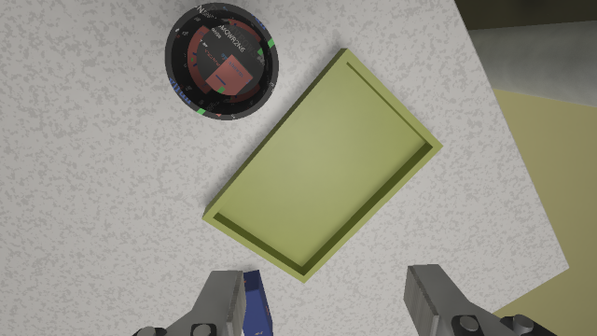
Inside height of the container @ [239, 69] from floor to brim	6.0 centimeters
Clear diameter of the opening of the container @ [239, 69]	6.7 centimeters
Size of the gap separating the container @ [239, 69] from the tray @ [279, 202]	2.9 centimeters
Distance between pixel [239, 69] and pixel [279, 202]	13.1 centimeters
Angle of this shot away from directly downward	22°
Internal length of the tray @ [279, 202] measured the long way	18.6 centimeters
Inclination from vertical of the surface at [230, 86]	90°
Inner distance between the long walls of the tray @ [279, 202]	11.7 centimeters
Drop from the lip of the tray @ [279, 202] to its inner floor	1.5 centimeters
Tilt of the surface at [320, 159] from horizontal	0°
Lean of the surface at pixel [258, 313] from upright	89°
